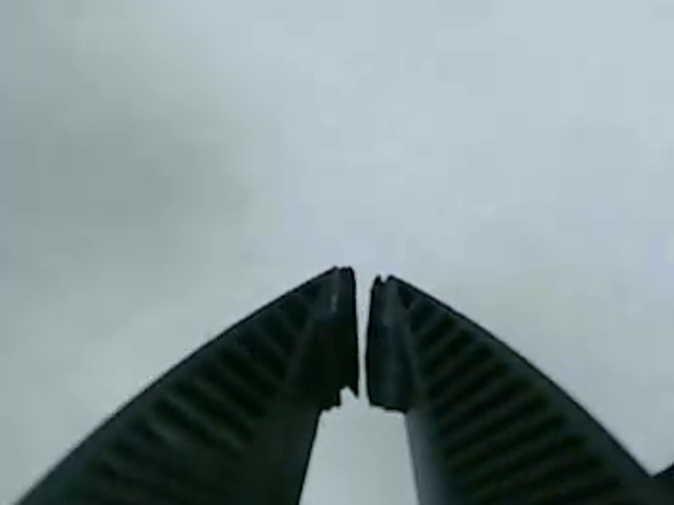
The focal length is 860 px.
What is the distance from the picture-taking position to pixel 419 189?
0.686 feet

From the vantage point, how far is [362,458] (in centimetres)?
25.0

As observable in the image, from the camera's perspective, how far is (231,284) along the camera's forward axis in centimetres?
22.6

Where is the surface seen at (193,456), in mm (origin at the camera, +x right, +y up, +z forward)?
(-15, -22, 95)

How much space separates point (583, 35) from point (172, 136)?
0.099 metres

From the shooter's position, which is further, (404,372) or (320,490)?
(320,490)

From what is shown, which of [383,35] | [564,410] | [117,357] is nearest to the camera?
[564,410]

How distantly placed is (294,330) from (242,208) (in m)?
0.100

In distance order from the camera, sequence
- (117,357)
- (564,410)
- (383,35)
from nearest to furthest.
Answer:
(564,410), (383,35), (117,357)

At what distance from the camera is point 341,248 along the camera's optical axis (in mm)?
216

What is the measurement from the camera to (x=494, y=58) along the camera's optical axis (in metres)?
0.191

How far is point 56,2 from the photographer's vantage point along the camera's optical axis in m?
0.191

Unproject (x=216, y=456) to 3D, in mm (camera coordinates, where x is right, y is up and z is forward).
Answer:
(-13, -22, 95)

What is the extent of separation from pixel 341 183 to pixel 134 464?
0.395ft

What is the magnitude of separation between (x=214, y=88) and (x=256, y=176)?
0.92 inches

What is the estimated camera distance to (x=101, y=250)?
0.223 metres

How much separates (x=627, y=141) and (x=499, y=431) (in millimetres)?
121

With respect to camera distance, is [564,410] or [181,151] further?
[181,151]

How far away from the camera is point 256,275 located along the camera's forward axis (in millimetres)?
223

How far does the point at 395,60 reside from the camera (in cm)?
19.2

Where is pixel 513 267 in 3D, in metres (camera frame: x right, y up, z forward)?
(0.045, -0.004, 0.218)

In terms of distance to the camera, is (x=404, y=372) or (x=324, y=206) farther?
(x=324, y=206)

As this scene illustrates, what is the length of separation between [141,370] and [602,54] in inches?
5.82
